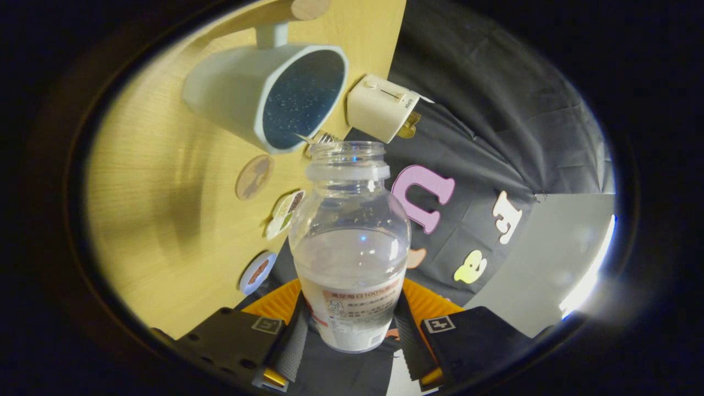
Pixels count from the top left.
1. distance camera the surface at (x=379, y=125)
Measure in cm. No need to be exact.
44 cm
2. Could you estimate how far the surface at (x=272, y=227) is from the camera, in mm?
398 mm
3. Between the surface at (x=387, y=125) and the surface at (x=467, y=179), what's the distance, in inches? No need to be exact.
27 in
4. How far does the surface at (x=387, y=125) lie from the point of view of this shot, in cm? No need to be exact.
42 cm
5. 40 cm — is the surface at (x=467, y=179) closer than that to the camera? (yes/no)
no
